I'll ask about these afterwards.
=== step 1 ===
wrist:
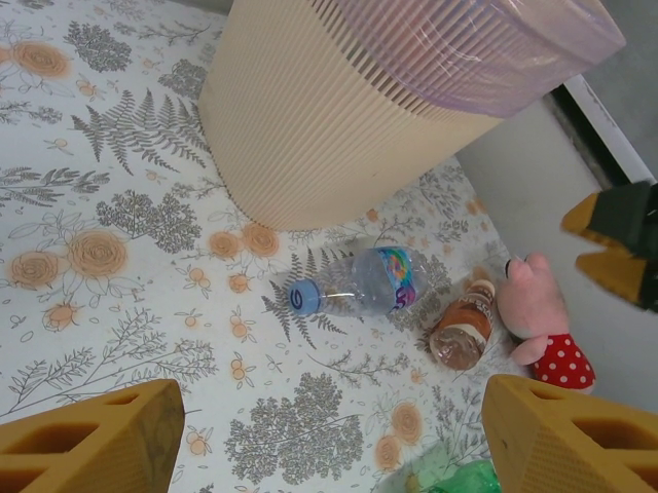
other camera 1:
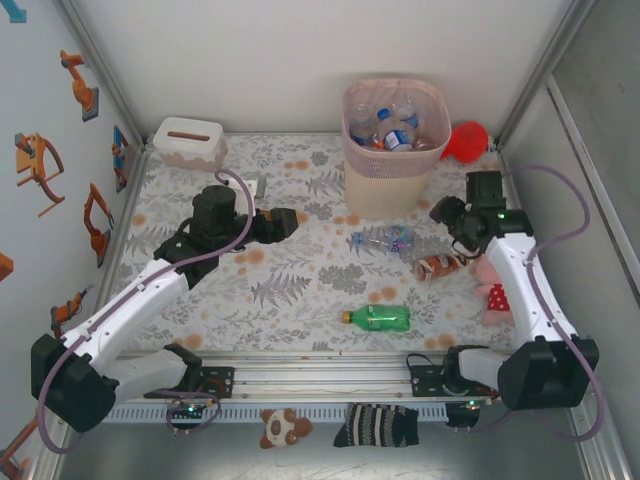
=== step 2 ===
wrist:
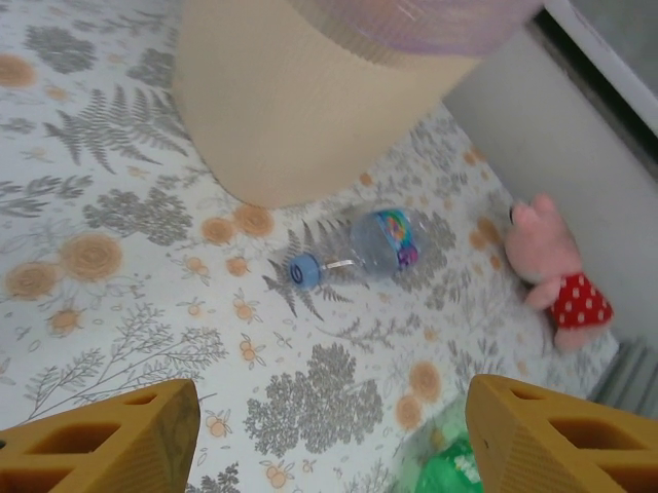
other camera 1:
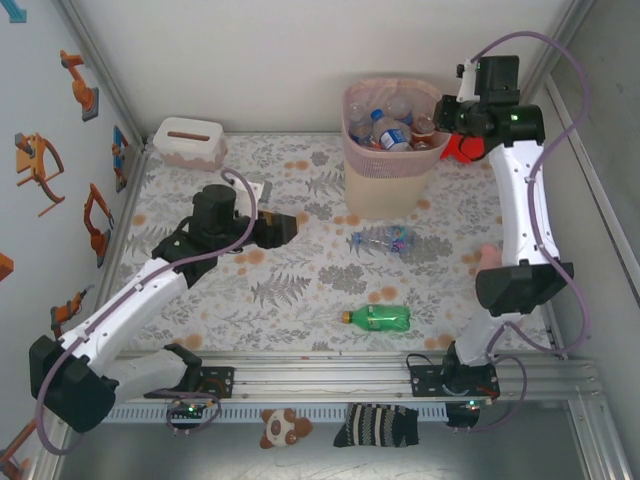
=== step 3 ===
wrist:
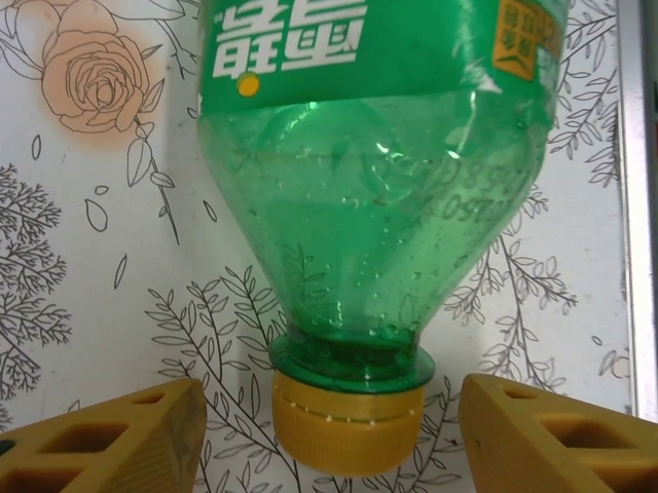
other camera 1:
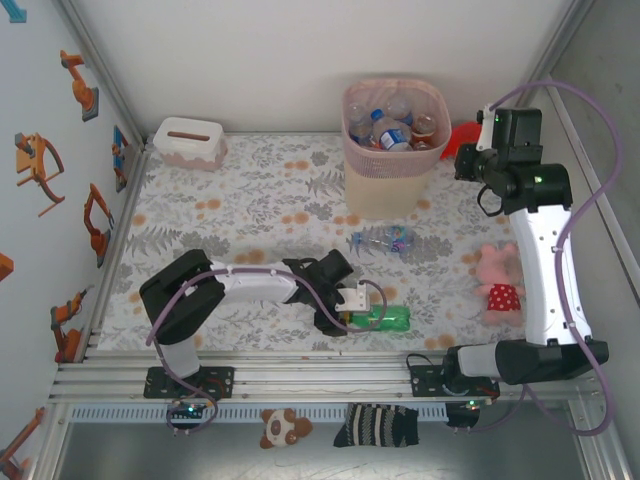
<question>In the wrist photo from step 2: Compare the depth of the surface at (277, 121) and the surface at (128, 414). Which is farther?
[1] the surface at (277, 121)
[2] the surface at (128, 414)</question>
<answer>1</answer>
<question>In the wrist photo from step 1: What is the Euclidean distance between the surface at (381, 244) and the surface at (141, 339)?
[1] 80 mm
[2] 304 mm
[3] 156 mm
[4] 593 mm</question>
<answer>2</answer>
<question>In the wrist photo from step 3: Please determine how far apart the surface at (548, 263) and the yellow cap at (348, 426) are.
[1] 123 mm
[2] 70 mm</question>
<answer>2</answer>
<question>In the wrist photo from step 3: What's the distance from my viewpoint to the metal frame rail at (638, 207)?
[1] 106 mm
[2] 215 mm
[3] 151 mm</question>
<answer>1</answer>
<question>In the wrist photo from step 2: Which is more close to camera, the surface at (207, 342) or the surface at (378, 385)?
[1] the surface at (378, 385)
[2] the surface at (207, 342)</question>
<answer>2</answer>
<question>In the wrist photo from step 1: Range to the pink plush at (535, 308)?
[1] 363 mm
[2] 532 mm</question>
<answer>2</answer>
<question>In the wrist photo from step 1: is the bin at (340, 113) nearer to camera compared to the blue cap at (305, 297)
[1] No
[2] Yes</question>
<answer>2</answer>
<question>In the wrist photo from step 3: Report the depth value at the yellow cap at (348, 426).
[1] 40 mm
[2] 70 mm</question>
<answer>2</answer>
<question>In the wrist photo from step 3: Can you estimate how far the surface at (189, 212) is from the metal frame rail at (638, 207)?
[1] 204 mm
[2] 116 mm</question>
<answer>2</answer>
